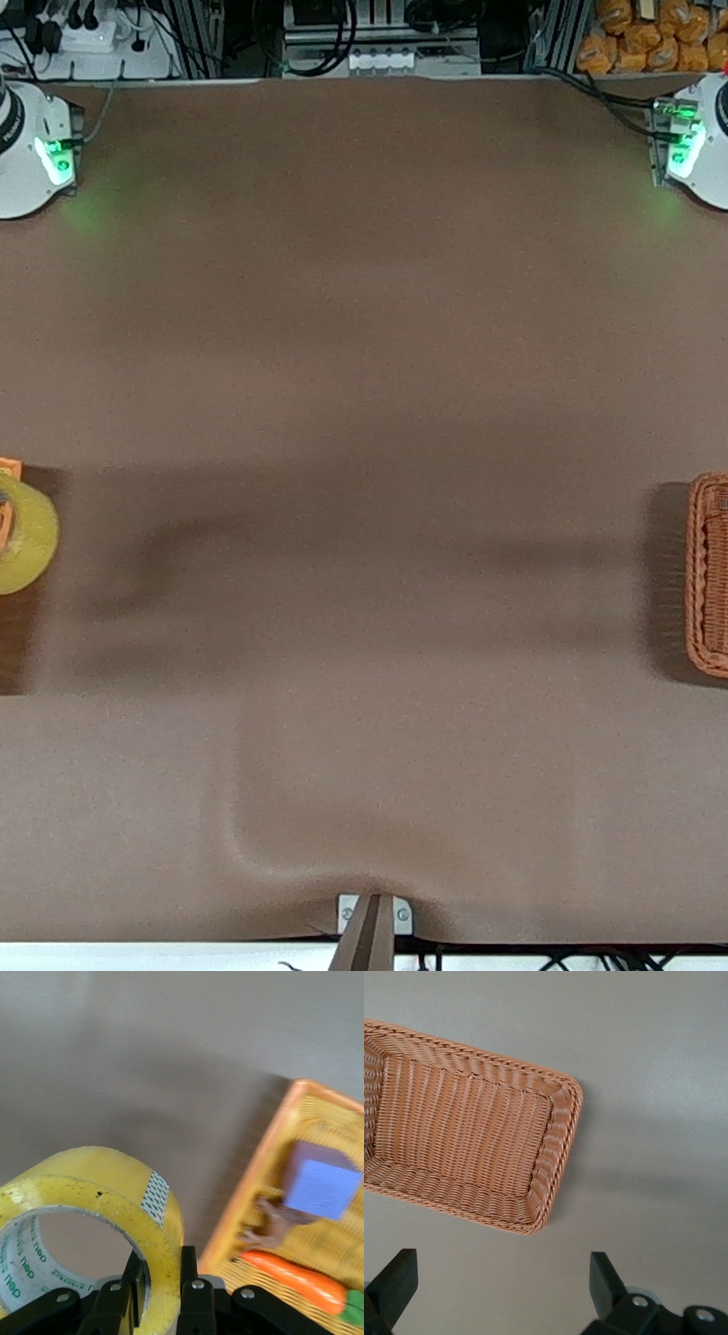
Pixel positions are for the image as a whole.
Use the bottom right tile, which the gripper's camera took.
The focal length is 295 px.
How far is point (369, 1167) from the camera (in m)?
0.478
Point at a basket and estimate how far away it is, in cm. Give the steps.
Position in the image: (456, 1127)
Endpoints: (424, 1205), (470, 1046)
Size in pixels = √((470 - 424)² + (1205 - 1046)²) = 166 px
Actual size ≈ 24.5 cm
Depth = focal length × actual size / size in pixels = 295 × 24.5 / 166 = 43.5 cm
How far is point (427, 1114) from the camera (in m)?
0.477
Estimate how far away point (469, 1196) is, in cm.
48.0
